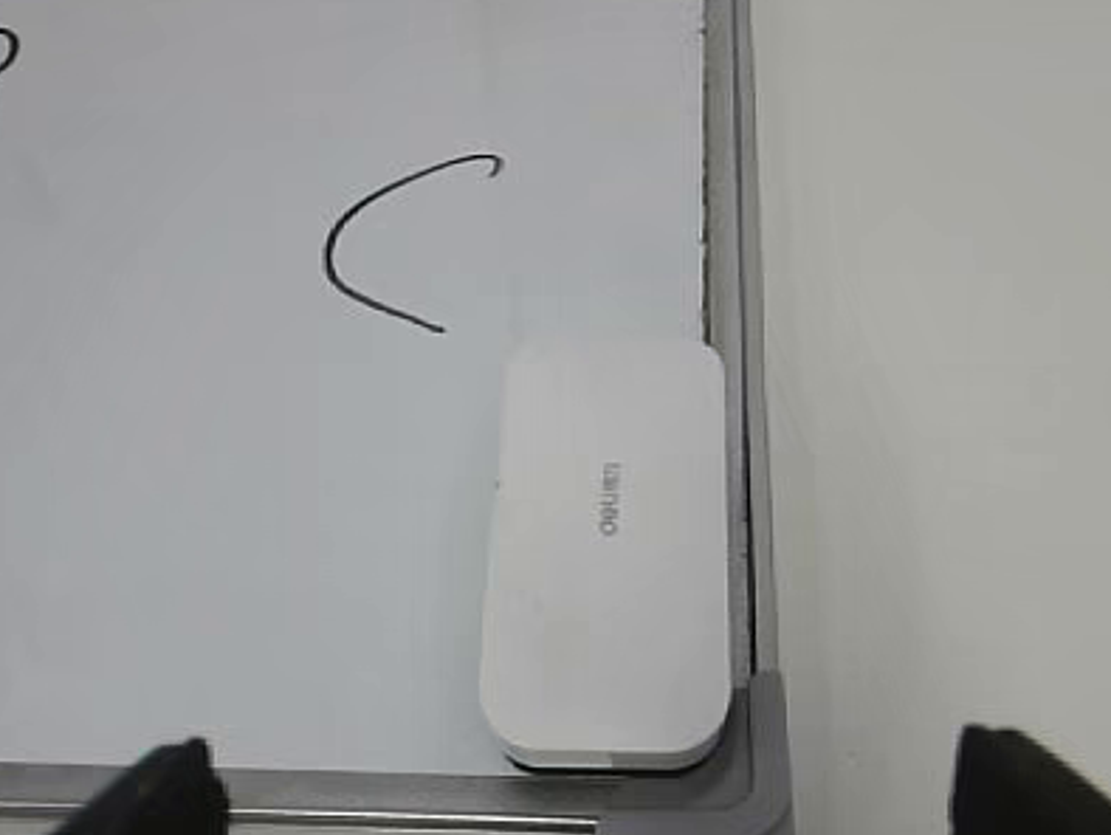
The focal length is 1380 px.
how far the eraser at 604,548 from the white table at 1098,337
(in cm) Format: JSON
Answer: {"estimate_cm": 17.9}
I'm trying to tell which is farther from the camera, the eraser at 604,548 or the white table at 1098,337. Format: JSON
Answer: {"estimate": "white table"}
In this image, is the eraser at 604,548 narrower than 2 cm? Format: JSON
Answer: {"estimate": false}
